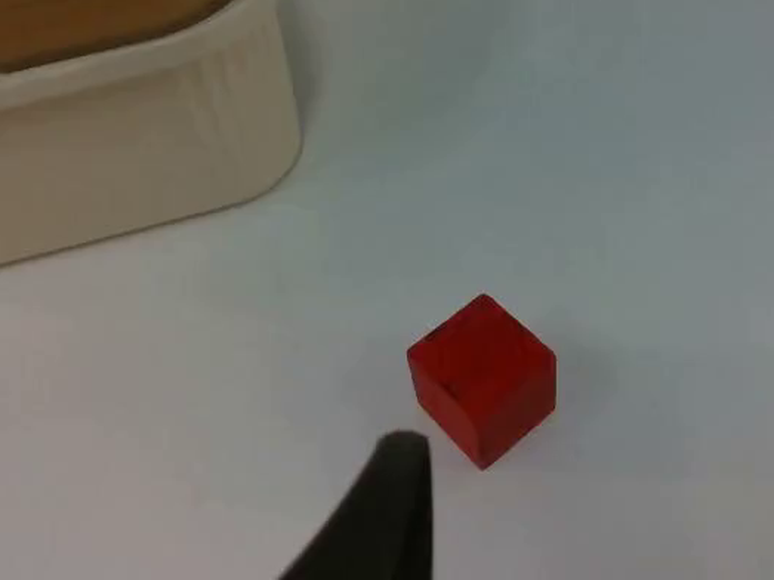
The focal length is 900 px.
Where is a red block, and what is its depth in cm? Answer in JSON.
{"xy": [483, 379], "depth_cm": 39.0}
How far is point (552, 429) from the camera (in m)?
0.431
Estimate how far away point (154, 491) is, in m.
0.427
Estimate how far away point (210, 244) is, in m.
0.533
